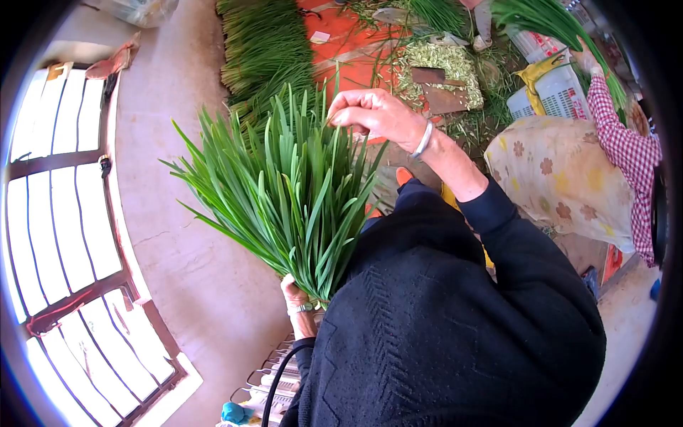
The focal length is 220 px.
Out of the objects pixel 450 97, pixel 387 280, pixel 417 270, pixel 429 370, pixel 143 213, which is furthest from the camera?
pixel 450 97

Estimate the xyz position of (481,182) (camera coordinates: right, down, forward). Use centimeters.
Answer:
(19.0, -4.3, 23.5)

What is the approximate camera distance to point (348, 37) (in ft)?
3.547

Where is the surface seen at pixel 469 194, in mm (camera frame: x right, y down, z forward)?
(182, -29, 254)

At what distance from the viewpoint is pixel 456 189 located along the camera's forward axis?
0.878ft

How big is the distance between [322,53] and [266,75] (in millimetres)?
391

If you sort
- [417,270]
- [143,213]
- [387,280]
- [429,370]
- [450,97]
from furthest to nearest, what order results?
[450,97], [143,213], [387,280], [417,270], [429,370]

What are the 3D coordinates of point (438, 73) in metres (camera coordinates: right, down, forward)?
(0.544, -0.756, 0.880)

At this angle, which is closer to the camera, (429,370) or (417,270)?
(429,370)

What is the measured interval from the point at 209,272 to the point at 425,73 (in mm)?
1427

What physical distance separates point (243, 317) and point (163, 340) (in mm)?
456

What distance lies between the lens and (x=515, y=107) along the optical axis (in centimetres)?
84.9

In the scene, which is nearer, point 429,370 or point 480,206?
point 429,370

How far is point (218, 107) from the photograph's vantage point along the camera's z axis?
1059mm

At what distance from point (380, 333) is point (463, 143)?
49.78 inches

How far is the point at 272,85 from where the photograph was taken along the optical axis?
1.081 meters

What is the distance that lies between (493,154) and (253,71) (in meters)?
1.400

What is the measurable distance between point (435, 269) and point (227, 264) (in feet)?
3.143

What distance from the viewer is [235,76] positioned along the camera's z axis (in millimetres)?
1021

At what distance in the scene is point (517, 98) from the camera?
0.792 meters

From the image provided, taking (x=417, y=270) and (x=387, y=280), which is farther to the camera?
(x=387, y=280)

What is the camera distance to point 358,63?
3.617ft

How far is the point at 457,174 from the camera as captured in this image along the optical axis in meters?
0.240
